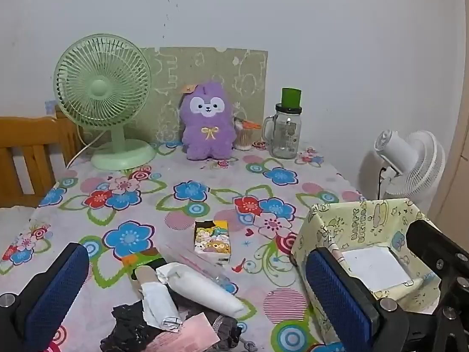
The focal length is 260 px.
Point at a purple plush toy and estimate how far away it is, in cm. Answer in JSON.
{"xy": [209, 135], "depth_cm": 64.7}
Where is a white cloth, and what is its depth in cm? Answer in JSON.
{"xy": [4, 223], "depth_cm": 53.0}
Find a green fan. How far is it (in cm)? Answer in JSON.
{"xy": [103, 74], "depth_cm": 47.7}
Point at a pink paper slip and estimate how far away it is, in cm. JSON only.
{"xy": [171, 349], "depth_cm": 21.0}
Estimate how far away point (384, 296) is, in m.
0.172
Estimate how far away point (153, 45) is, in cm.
66.3
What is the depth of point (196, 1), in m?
0.615
